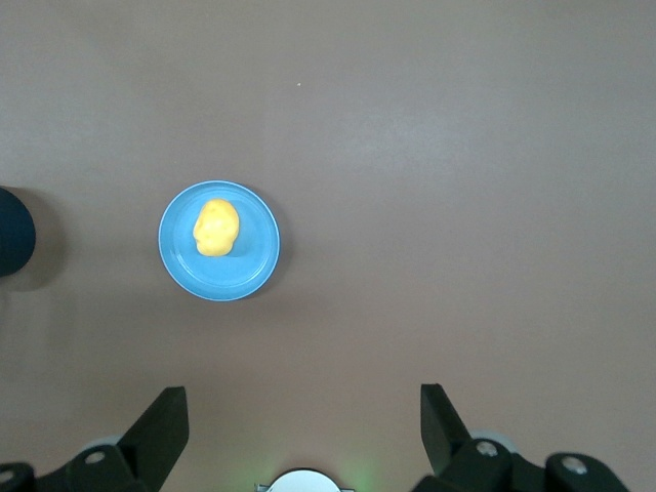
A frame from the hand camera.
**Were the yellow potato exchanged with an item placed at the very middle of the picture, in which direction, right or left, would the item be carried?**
Left.

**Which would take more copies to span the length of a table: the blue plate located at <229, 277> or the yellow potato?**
The yellow potato.

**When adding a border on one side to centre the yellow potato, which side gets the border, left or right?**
Left.

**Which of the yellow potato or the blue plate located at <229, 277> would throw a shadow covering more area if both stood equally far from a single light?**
The blue plate.

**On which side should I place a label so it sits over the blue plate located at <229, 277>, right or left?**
Left.

